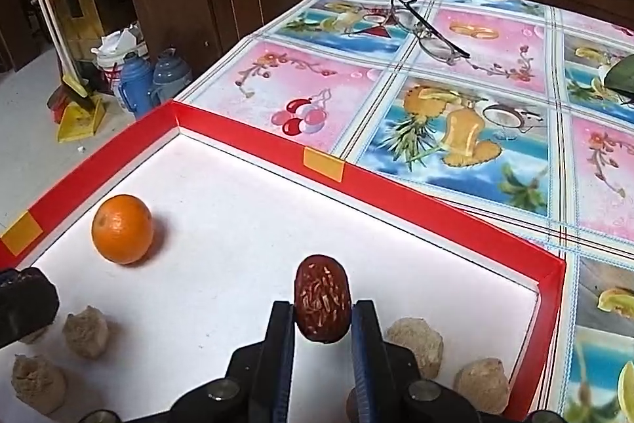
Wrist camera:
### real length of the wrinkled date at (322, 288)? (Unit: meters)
0.027 meters.

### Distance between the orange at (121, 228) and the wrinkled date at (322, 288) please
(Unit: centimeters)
11.1 centimeters.

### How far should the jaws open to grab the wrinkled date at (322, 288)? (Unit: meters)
0.017 meters.

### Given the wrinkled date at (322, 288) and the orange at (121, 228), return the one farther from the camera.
The orange.

